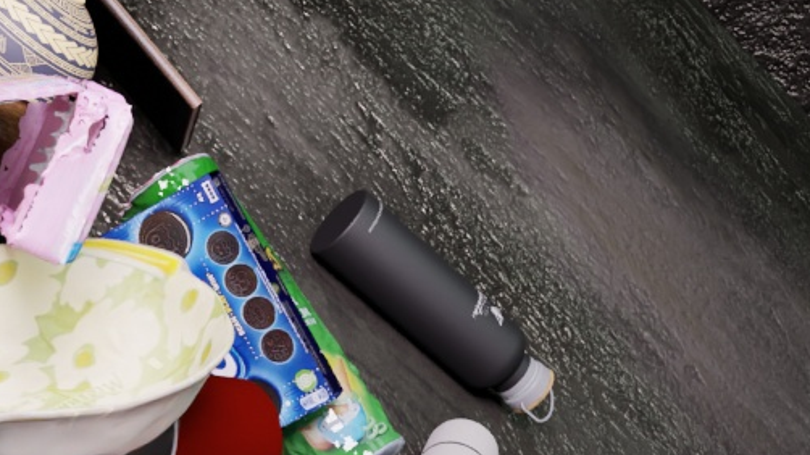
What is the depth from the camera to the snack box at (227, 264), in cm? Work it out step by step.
Edges: (148, 183), (323, 409)
Physical size parallel to the image plane ~ 16.7 cm
Size in pixels = sqrt((323 - 148)**2 + (409 - 183)**2) = 286 px
Focal length ~ 1480 px
Distance = focal length * physical size / size in pixels = 1480 * 16.7 / 286 = 86.4 cm
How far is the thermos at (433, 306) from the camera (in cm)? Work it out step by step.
Edges: (329, 213), (551, 412)
Physical size parallel to the image plane ~ 22.5 cm
Size in pixels = sqrt((551 - 329)**2 + (412 - 213)**2) = 298 px
Distance = focal length * physical size / size in pixels = 1480 * 22.5 / 298 = 111.7 cm
